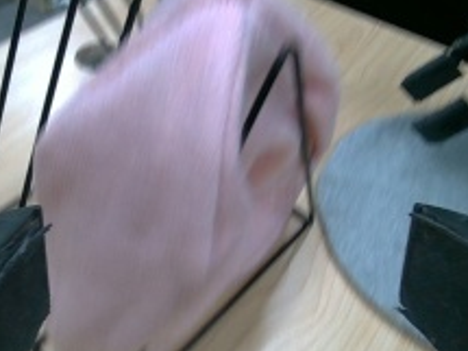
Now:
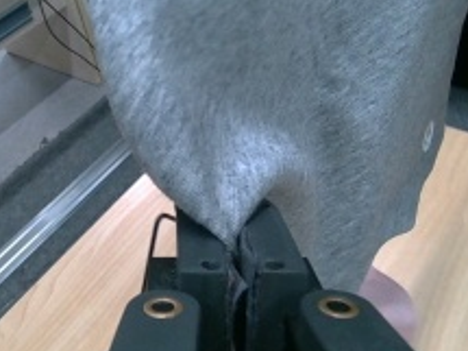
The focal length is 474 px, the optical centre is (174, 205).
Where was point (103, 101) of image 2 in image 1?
hidden
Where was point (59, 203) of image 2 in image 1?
out of view
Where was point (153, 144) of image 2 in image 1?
moved
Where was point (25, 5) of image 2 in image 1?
out of view
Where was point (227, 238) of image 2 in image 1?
moved
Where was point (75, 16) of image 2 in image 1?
out of view
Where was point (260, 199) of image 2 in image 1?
moved
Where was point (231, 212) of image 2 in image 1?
moved
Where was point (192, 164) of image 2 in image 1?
moved
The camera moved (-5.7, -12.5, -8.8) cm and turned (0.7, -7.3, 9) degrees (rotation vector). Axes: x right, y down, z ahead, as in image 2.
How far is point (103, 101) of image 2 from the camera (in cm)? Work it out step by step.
In image 1: hidden, so can't triangulate
Depth by eye ≈ 169.7 cm
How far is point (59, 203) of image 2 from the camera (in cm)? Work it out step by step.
In image 1: out of view, so can't triangulate
Depth by eye ≈ 139.6 cm
